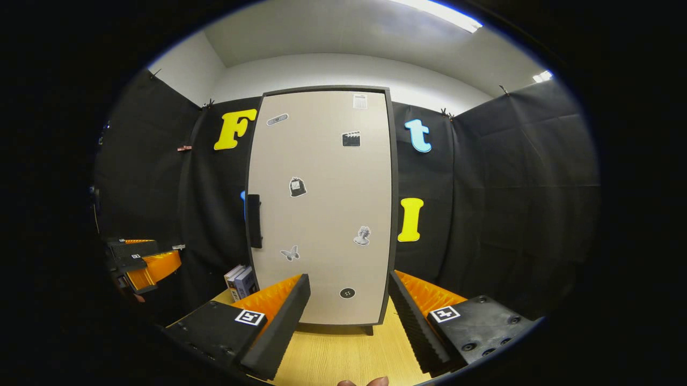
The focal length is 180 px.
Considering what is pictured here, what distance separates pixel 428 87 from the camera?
1138 mm

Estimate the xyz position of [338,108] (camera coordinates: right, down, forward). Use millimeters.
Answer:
(-15, -263, 392)

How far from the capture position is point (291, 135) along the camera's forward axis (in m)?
0.382

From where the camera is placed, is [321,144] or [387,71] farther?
[387,71]

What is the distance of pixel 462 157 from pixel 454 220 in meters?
0.522

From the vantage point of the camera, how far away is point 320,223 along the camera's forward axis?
38.7 centimetres

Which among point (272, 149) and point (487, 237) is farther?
point (487, 237)

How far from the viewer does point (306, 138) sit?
0.386m

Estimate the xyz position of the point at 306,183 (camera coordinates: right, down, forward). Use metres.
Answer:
(-0.089, -0.035, 0.386)

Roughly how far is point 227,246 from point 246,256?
12.5 centimetres

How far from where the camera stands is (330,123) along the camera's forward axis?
0.391 m

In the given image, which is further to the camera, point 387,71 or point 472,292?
point 387,71

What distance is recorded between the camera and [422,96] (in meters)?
1.124

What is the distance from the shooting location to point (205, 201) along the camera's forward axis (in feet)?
2.286

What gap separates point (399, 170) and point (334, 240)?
0.808 m

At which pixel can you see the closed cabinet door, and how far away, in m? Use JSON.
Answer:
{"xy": [322, 209], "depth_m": 0.388}

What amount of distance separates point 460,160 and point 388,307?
1.180 m

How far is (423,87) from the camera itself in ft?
3.716
